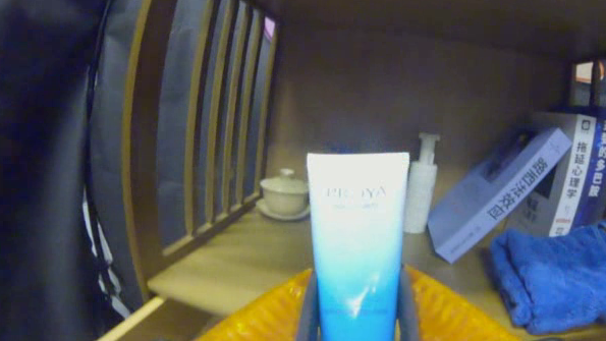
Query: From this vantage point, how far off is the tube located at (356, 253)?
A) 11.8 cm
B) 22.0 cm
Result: A) 11.8 cm
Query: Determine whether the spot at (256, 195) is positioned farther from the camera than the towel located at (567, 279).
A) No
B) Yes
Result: B) Yes
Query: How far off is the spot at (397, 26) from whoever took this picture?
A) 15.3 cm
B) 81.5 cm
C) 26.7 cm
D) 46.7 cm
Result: D) 46.7 cm
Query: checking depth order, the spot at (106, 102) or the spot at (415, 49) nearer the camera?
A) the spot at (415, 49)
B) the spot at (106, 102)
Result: A) the spot at (415, 49)
